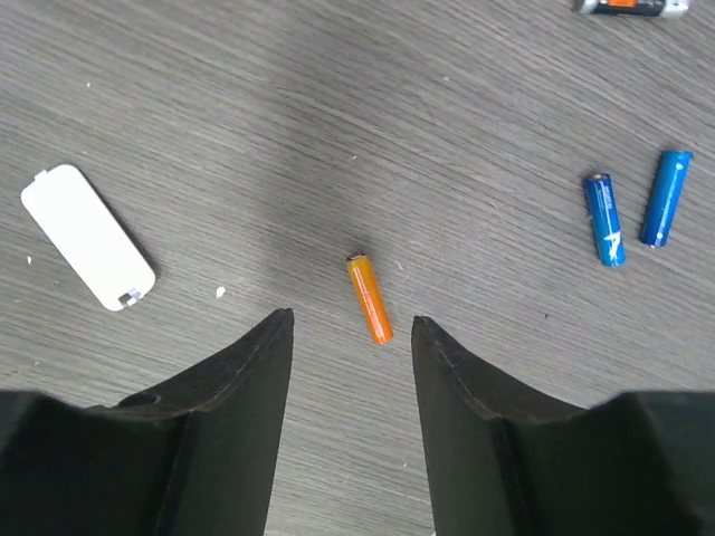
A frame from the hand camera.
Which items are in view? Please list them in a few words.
Gripper fingers, white rectangular object, several small cylinders, grey wood-grain surface
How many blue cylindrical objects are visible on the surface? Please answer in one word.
Two
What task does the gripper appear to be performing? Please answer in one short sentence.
The gripper appears to be positioning itself to pick up a small orange cylindrical object.
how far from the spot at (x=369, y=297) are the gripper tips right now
4.6 centimeters
